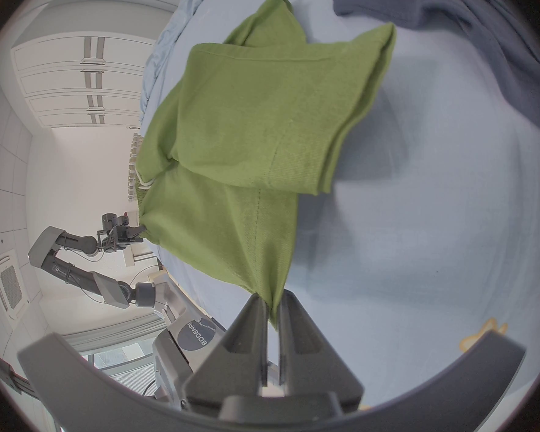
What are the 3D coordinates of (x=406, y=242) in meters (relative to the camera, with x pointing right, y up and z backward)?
(0.067, -0.013, -0.062)

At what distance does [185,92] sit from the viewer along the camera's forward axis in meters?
0.112

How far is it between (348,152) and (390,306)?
0.088 metres

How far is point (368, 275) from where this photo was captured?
0.248 feet

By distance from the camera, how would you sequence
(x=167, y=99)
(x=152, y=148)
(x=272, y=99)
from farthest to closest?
(x=152, y=148)
(x=167, y=99)
(x=272, y=99)

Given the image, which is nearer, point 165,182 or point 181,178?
point 181,178

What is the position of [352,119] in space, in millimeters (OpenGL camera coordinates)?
(38, 44, -59)

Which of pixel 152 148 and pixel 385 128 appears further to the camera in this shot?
pixel 152 148

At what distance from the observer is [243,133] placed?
94 mm

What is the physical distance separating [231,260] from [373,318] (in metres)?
0.105

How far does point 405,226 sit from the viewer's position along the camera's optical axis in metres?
0.062

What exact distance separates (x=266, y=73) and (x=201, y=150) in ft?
0.253

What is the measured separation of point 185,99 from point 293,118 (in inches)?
4.54

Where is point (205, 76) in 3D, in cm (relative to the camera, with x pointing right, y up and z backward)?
(-5.7, 12.4, -10.4)

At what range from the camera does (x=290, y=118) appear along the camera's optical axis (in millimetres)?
72

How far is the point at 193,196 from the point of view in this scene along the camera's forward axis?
0.544 feet

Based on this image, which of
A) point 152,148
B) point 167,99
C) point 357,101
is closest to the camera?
point 357,101

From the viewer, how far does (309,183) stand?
0.234 feet

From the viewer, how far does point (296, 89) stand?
0.226 feet

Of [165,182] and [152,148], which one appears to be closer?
[152,148]

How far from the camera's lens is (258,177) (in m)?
0.085

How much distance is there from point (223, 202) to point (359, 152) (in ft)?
0.355

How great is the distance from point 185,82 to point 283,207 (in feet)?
0.497
